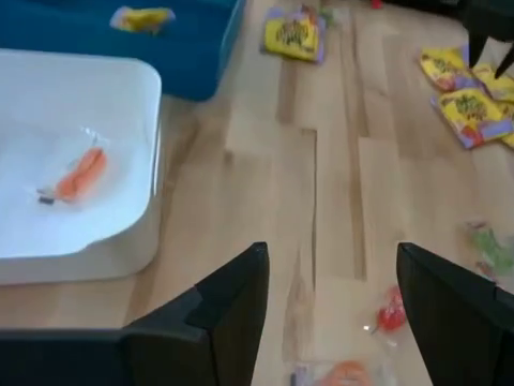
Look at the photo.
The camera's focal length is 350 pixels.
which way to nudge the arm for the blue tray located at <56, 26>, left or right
left
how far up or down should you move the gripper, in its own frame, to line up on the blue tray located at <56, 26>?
9.1 centimeters up
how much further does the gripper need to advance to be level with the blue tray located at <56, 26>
about 21.7 centimeters
